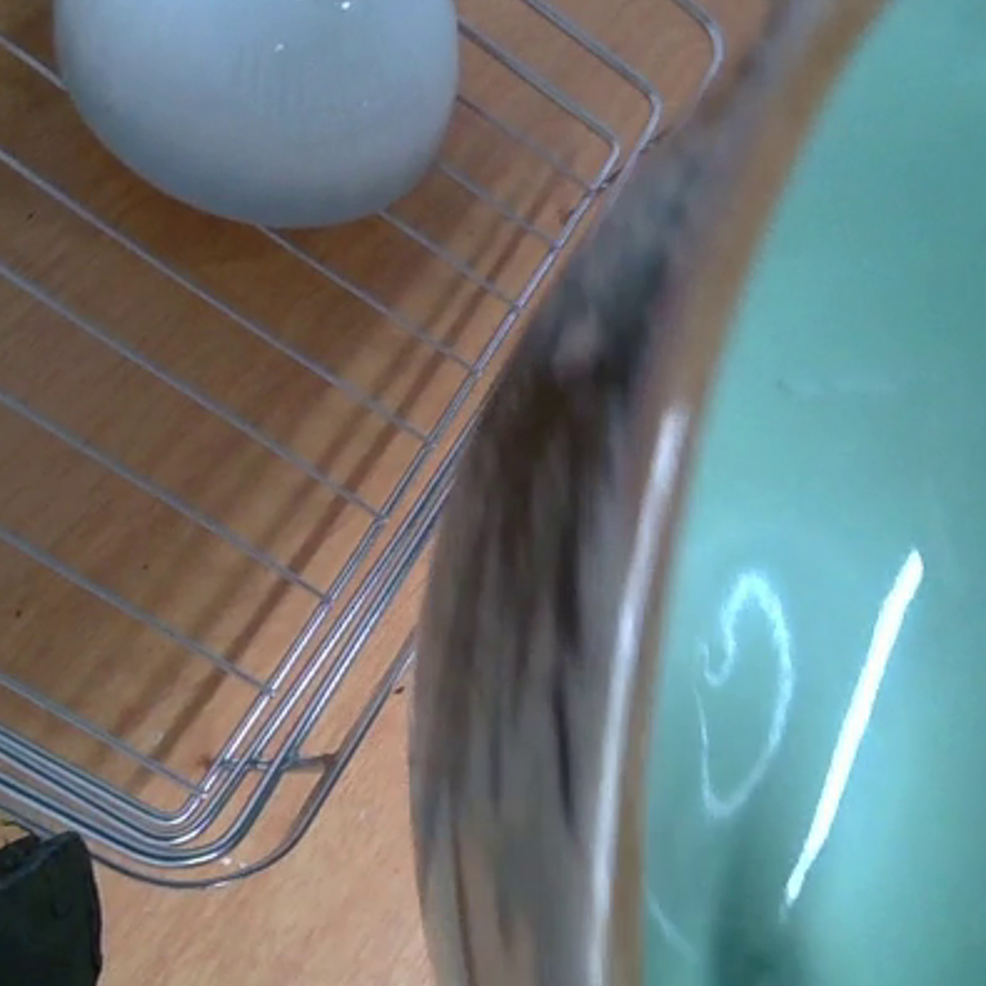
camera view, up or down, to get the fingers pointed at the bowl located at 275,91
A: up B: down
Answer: A
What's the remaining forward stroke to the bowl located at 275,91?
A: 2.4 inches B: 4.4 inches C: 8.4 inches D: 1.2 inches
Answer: C
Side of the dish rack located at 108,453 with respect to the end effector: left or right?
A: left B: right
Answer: A
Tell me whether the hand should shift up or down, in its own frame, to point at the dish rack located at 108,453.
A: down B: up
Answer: A
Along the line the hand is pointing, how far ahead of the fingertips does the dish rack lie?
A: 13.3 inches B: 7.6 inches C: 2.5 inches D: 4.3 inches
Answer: B
